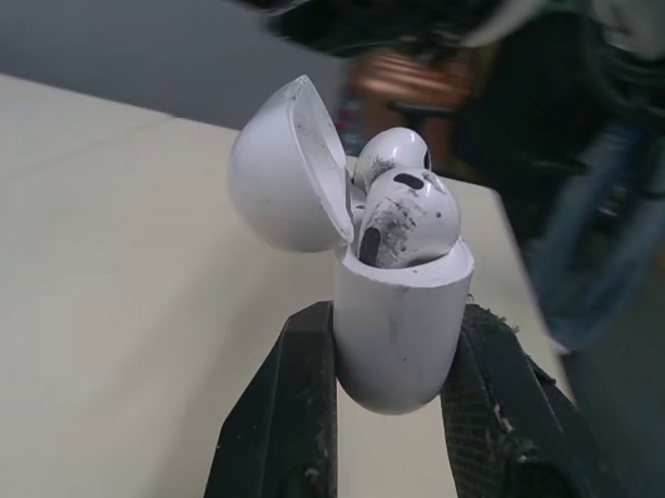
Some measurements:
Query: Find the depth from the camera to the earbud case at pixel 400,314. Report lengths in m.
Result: 0.068 m
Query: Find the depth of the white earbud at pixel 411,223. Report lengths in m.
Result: 0.067 m
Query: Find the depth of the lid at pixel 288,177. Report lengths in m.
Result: 0.066 m
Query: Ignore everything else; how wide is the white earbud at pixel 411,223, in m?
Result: 0.013 m
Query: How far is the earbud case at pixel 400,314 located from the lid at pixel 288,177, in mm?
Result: 24 mm
